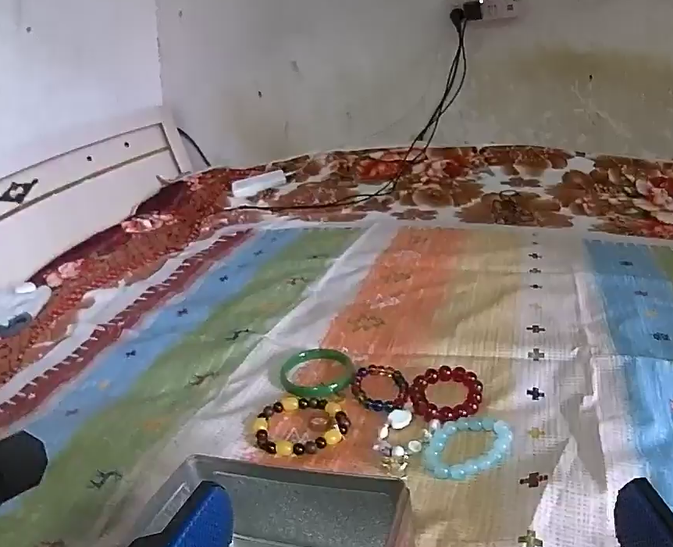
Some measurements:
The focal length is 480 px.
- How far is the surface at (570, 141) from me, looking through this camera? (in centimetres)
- 103.8 centimetres
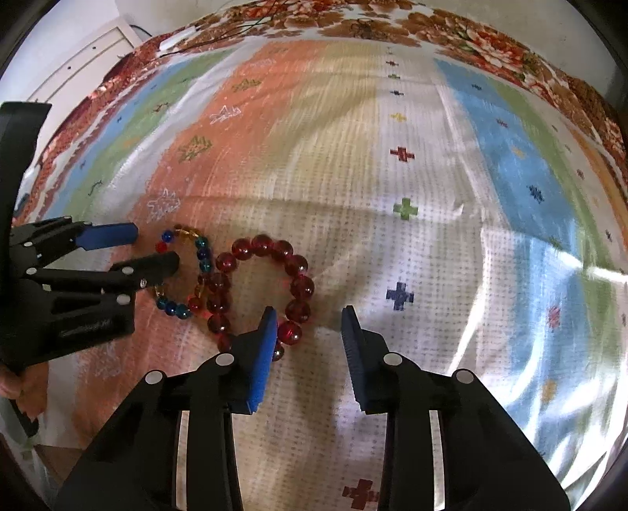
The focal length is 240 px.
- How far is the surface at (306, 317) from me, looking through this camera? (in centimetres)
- 12.5 centimetres
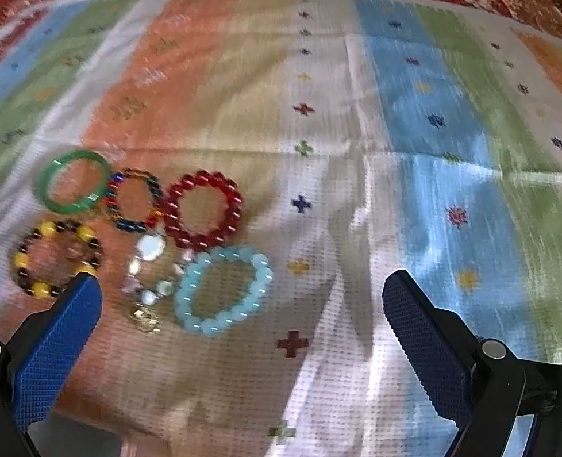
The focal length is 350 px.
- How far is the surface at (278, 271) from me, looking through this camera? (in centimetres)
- 25.3 centimetres
